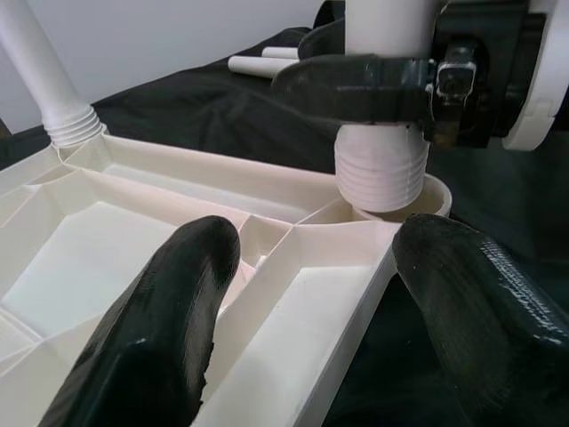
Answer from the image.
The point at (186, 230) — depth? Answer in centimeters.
8.6 centimeters.
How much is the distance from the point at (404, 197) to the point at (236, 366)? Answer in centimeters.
11.5 centimeters.
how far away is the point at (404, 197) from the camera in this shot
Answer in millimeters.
179 millimeters.
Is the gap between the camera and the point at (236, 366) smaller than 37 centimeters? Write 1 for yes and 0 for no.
1
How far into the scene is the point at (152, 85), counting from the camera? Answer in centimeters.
55.6 centimeters.
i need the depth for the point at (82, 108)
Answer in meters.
0.332 meters.
